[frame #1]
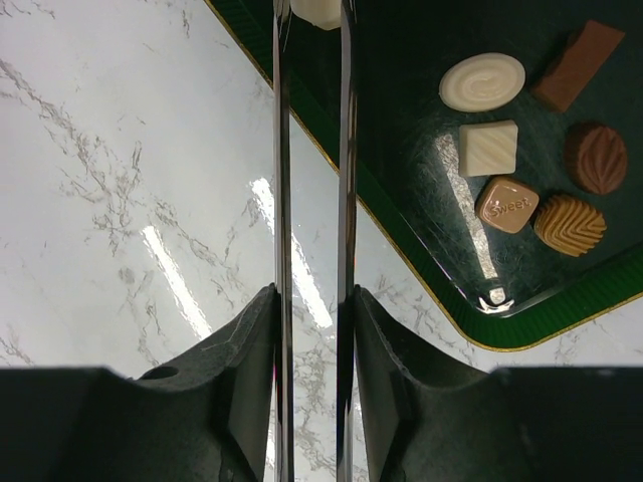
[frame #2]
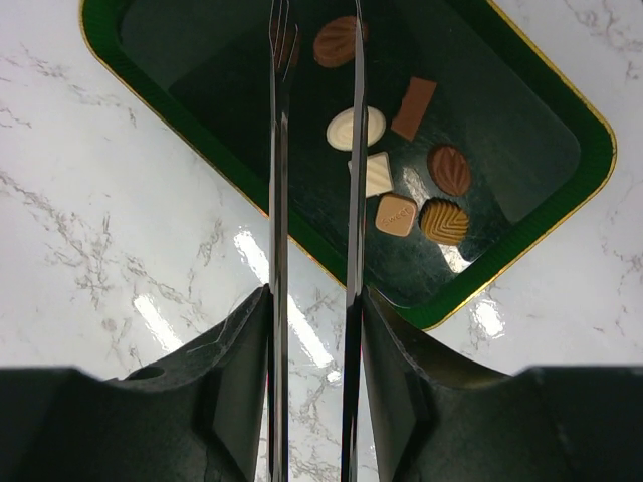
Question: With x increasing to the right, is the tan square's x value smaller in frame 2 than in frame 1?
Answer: Yes.

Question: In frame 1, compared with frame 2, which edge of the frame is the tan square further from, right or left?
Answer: Left.

